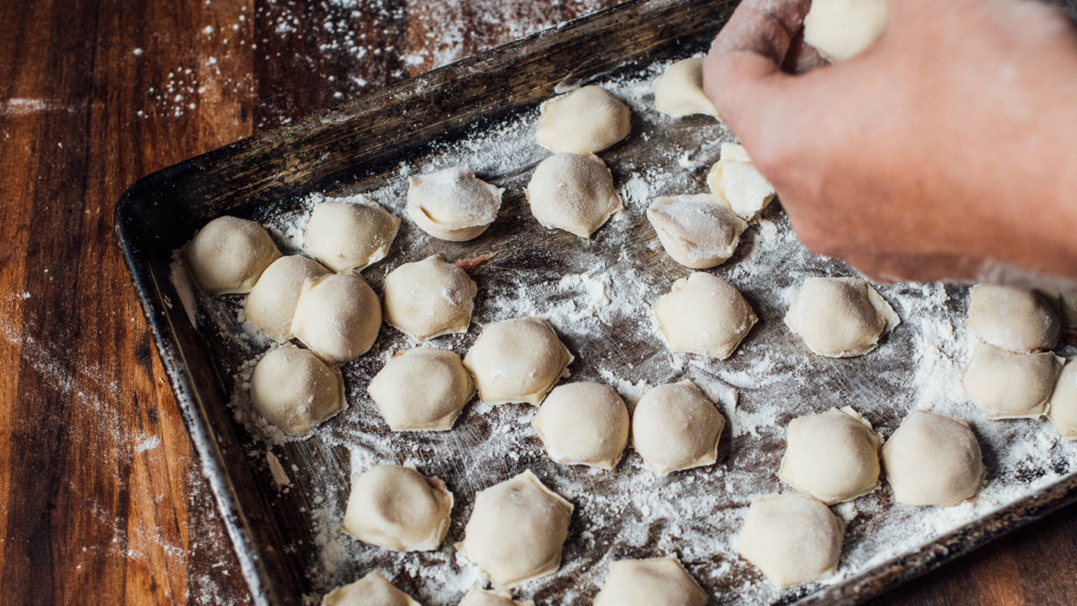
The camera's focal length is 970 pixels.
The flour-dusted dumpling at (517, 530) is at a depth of 29.5 cm.
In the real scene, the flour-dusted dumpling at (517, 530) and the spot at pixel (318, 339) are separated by 9.2 cm, point to point.
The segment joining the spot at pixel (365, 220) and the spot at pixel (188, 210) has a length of 6.1 cm.
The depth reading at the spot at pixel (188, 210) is 33.5 cm.
